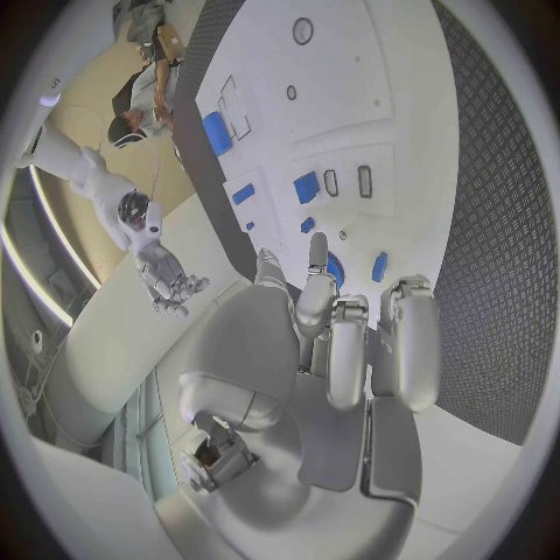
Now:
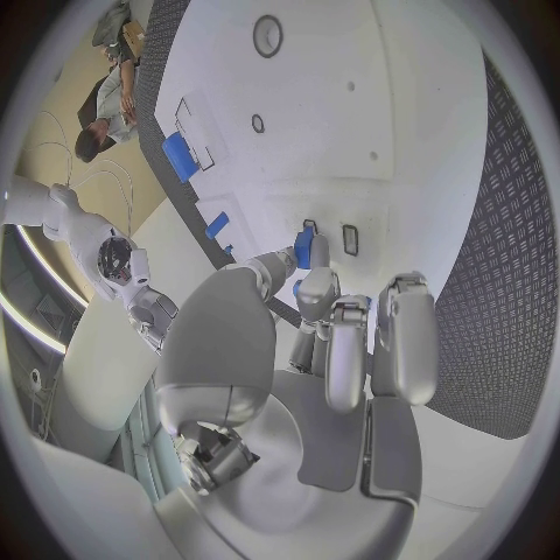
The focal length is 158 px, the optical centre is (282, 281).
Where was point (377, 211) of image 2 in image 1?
[384, 149]
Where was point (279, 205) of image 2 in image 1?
[303, 164]
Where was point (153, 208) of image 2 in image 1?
[175, 205]
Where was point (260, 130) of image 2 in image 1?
[293, 97]
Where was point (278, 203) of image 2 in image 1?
[303, 161]
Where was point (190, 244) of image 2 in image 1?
[208, 243]
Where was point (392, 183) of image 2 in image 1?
[393, 123]
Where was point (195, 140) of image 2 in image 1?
[234, 113]
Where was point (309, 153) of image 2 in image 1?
[330, 109]
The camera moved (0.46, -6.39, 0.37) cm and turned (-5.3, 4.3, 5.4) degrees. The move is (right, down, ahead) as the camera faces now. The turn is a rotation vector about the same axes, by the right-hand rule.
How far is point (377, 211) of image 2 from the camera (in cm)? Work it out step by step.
Match in image 1: (384, 149)
Lens distortion: too large to triangulate
Estimated depth ≈ 8.7 cm
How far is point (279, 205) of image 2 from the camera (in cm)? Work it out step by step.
Match in image 1: (303, 164)
Lens distortion: too large to triangulate
Estimated depth ≈ 14.8 cm
